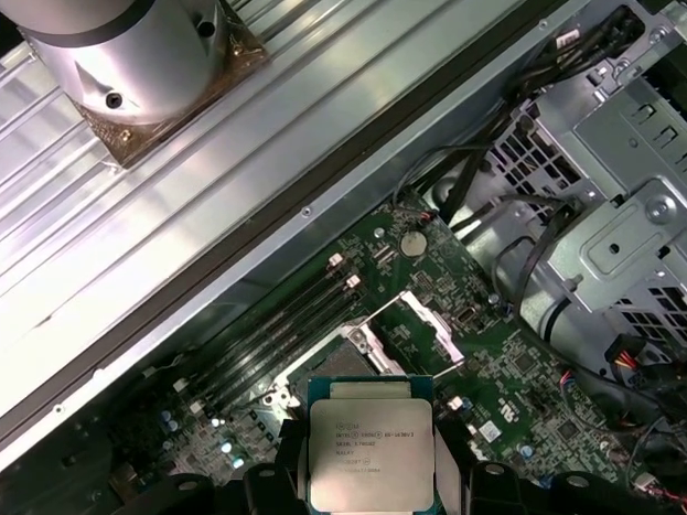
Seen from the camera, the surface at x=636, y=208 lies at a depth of 25.5cm.
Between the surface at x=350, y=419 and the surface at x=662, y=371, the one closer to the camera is the surface at x=350, y=419.
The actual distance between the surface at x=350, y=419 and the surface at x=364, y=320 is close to 18.3cm.
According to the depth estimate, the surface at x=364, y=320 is 32.9cm from the camera.
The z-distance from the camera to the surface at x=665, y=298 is 27.3cm.
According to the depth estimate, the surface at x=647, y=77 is 26.2cm from the camera.
